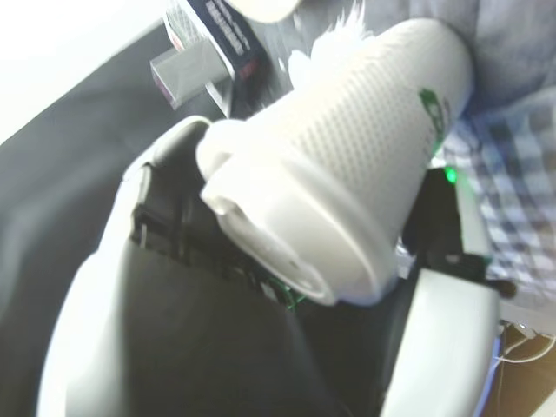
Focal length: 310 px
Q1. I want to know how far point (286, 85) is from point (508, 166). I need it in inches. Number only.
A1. 7.8

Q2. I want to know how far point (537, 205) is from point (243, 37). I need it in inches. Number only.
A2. 10.3

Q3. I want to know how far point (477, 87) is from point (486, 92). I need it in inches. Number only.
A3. 0.2

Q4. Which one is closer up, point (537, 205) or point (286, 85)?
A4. point (537, 205)

